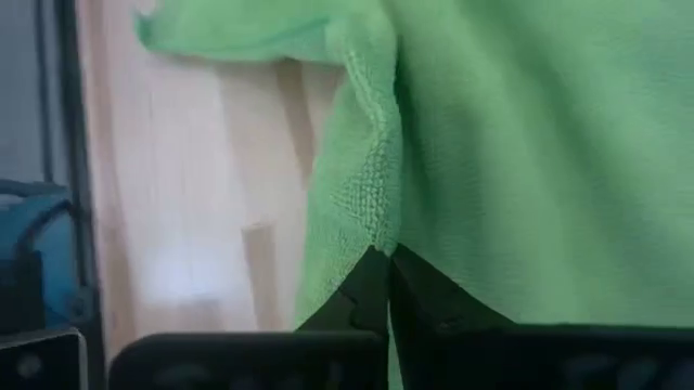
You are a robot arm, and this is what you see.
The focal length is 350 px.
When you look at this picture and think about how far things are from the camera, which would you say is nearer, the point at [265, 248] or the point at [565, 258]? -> It's the point at [565, 258].
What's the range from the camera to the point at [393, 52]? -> Close to 134 millimeters.
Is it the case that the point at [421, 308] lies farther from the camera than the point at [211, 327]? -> Nope.
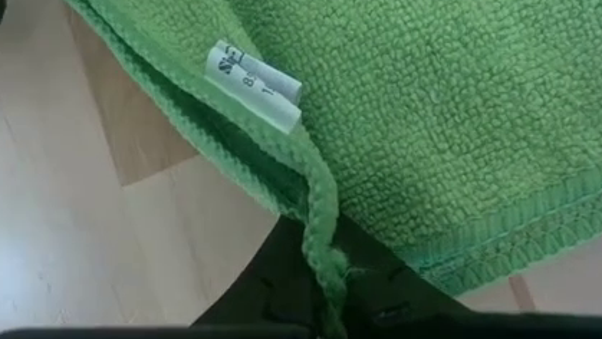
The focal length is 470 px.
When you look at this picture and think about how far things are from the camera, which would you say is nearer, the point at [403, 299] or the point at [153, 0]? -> It's the point at [403, 299].
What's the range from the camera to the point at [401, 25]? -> Close to 108 millimeters.
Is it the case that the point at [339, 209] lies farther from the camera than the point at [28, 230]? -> Nope.
